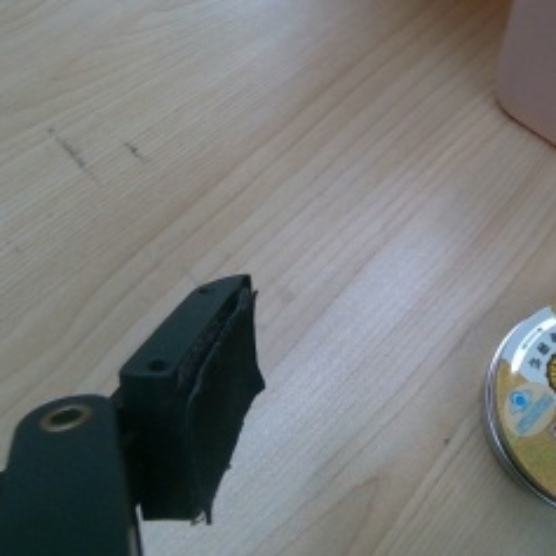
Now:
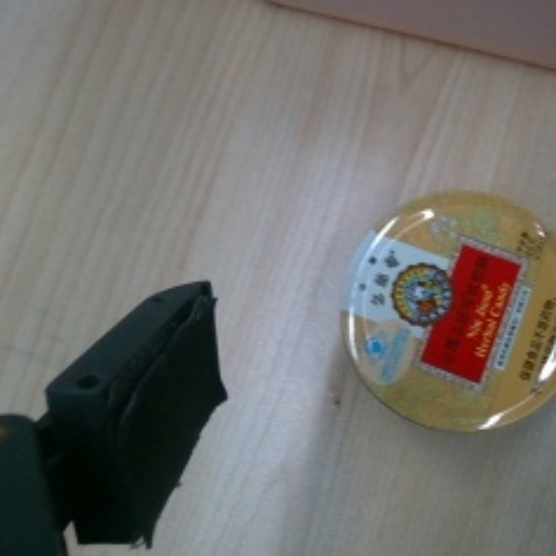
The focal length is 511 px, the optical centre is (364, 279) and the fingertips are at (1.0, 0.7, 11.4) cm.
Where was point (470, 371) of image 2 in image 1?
out of view
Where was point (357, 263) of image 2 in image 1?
[527, 326]
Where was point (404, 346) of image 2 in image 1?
[545, 410]
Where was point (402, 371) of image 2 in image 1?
[536, 430]
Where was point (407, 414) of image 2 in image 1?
[529, 468]
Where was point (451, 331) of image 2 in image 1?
out of view
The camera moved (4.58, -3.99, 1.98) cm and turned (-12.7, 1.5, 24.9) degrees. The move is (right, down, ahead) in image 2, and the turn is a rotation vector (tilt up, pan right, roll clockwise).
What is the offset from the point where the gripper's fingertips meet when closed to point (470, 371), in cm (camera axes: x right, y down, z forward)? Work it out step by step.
In image 1: out of view, so can't triangulate
Depth ≈ 14.2 cm
Right of the camera = (x - centre x) * depth / focal length = (470 - 364) * 14.2 / 511 = 2.9 cm
Down from the camera = (y - centre y) * depth / focal length = (371 - 279) * 14.2 / 511 = 2.6 cm
Offset = (right, down, depth) - fingertips = (2.9, 2.6, 14.2) - (1.0, 0.7, 11.4) = (1.9, 1.9, 2.8) cm
Between the fingers? no
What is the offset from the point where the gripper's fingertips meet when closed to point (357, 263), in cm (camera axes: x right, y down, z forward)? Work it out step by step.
In image 1: (527, 326)
Lens distortion: small
With the camera's turn undone = (527, 326) rotated by (12.7, -1.5, -24.9) degrees = (496, 145)
Disparity in x = 496 - 357 = 139 px
Pixels from centre = 496 - 364 = 132 px
Depth = (focal length * move right - pixels from centre * move ahead) / disparity = (511 * 4.58 - 132 * 1.98) / 139 = (2340.38 - 261.36) / 139 = 2079.02 / 139 = 15.0 cm
Right of the camera = (x - centre x) * depth / focal length = (357 - 364) * 15.0 / 511 = -0.2 cm
Down from the camera = (y - centre y) * depth / focal length = (263 - 279) * 15.0 / 511 = -0.5 cm
Offset = (right, down, depth) - fingertips = (-0.2, -0.5, 15.0) - (1.0, 0.7, 11.4) = (-1.2, -1.2, 3.6) cm
Between the fingers? no
